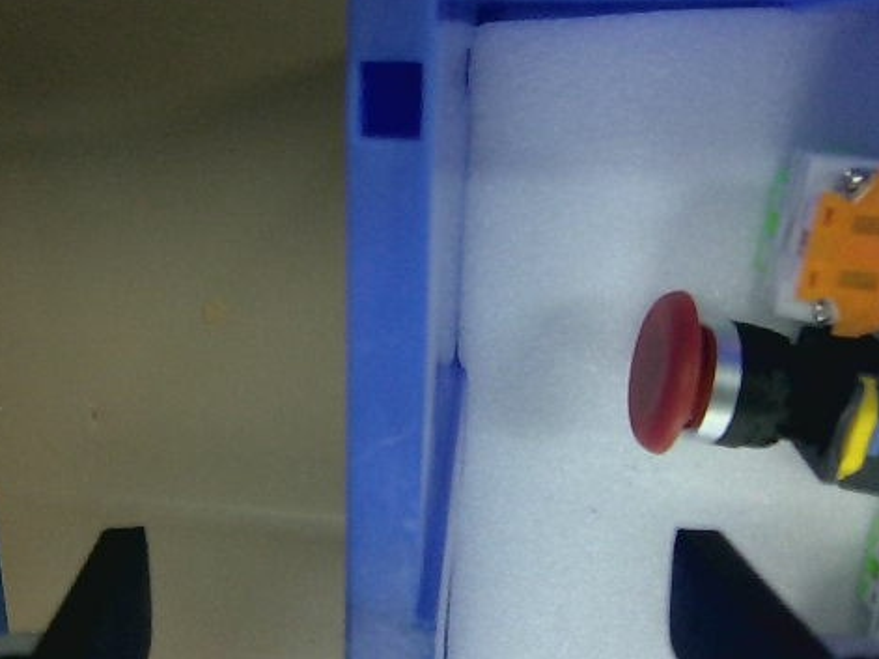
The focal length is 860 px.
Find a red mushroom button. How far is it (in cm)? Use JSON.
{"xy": [672, 368], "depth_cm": 19.2}
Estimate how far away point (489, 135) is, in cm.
21.9
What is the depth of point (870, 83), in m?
0.198
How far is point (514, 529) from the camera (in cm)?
24.5
